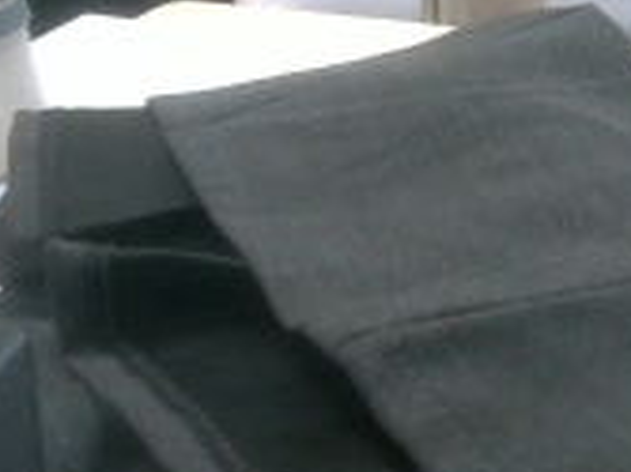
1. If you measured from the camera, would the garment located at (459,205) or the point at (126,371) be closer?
Should be the point at (126,371).
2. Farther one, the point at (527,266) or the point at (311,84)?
The point at (311,84), I'd say.
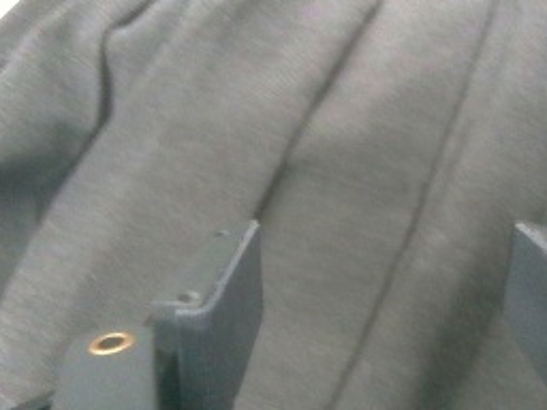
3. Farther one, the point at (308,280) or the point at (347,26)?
The point at (347,26), I'd say.
